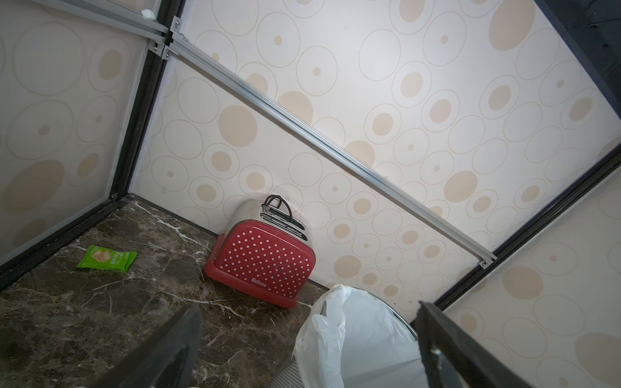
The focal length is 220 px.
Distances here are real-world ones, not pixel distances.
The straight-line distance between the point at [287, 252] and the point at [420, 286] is 64.2 centimetres.
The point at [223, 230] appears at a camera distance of 73.3 centimetres.
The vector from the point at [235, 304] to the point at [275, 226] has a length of 21.2 centimetres.
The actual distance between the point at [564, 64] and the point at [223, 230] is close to 107.1 centimetres.
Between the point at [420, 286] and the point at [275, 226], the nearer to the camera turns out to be the point at [275, 226].
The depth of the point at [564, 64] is 57.0 centimetres.
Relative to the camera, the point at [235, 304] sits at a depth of 55.4 centimetres.
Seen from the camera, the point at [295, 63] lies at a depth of 54.1 centimetres.
